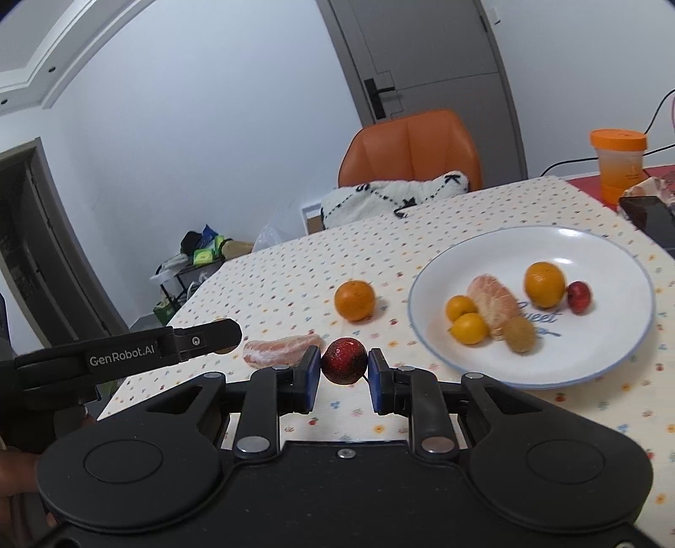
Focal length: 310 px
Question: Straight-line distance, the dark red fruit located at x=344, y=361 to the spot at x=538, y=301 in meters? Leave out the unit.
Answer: 0.182

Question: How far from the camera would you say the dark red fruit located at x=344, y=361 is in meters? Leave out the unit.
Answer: 0.126

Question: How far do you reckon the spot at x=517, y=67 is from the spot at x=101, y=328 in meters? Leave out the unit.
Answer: 3.644

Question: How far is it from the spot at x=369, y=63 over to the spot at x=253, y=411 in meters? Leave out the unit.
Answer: 1.774

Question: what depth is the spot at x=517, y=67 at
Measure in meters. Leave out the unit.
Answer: 1.156

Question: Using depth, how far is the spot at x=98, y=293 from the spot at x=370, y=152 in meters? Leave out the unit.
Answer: 2.530

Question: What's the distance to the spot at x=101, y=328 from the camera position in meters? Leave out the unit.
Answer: 2.227

